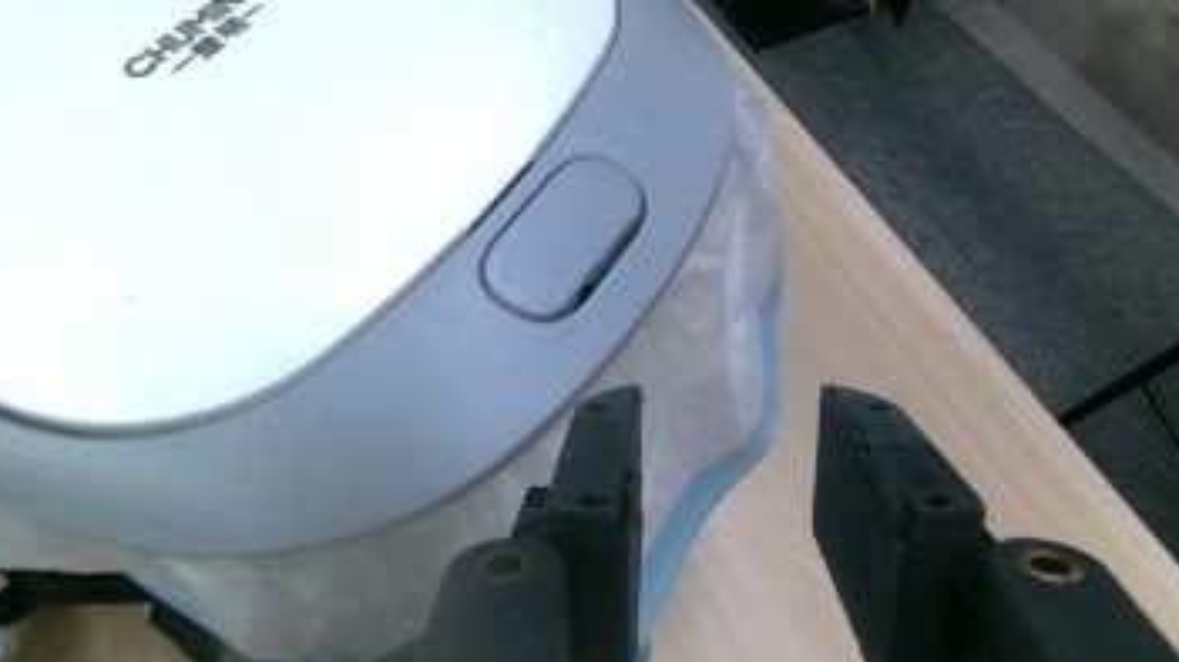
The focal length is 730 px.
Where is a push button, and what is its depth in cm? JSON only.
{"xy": [562, 236], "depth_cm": 14.7}
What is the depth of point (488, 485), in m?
0.136
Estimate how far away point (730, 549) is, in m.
0.376
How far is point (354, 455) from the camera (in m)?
0.127
